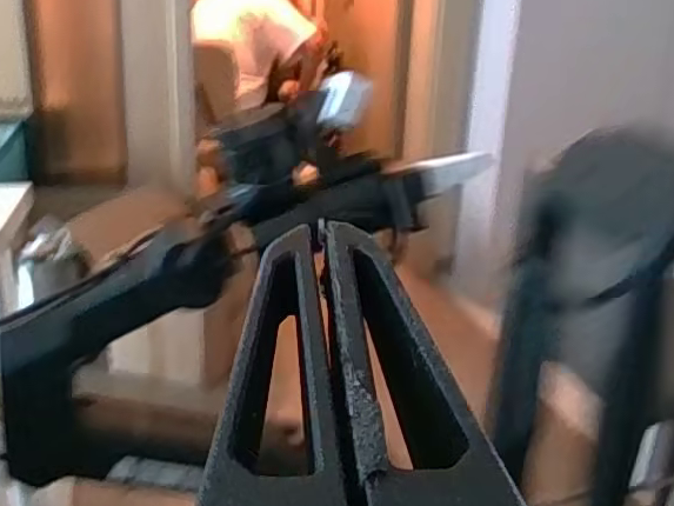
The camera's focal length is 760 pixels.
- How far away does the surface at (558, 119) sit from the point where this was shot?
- 2.54 m
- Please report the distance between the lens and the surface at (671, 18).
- 2.52 m
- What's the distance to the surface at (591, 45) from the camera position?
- 2.49 m
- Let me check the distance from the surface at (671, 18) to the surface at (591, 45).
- 0.27 m
